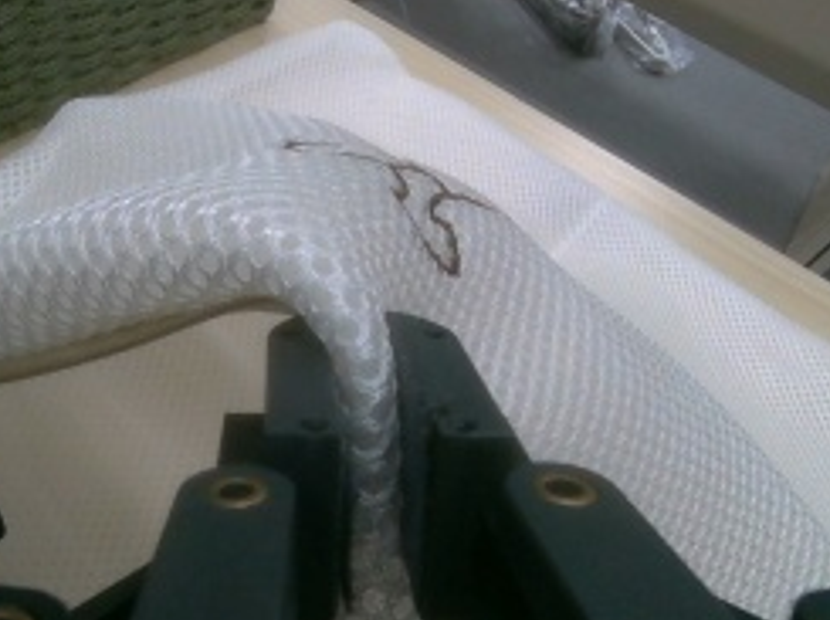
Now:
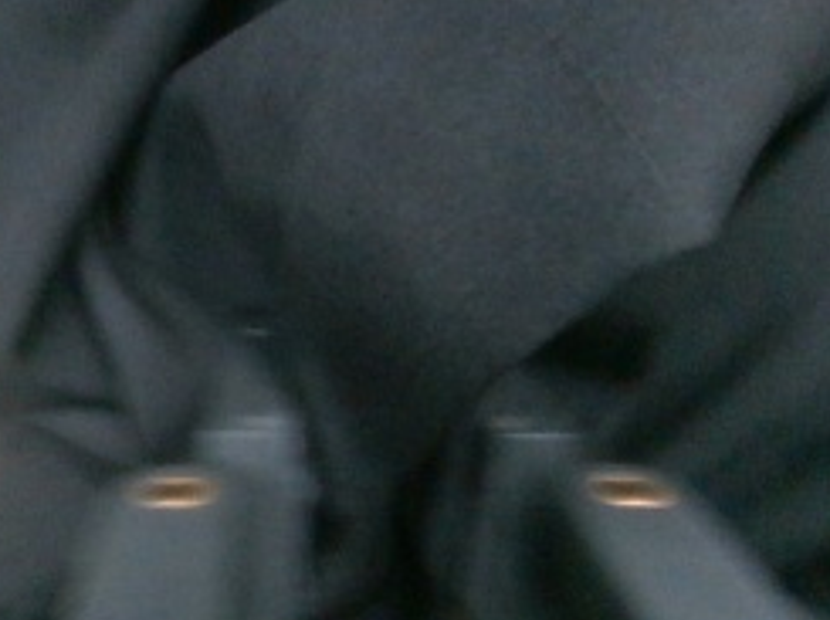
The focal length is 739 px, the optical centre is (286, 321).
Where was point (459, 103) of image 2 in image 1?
out of view
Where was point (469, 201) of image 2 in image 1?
out of view
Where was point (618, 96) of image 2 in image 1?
out of view
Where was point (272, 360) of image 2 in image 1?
moved
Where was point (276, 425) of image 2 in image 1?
moved
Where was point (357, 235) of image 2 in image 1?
out of view
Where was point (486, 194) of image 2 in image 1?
out of view
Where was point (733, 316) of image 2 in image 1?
out of view
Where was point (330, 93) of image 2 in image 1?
out of view
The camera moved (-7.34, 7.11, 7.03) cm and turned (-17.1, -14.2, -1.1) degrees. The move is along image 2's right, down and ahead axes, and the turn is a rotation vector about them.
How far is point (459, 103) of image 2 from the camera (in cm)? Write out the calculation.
Same point in image 1: out of view, so can't triangulate
Depth by eye ≈ 7.8 cm
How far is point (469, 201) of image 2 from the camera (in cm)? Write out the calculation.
Same point in image 1: out of view, so can't triangulate
Depth by eye ≈ 7.7 cm
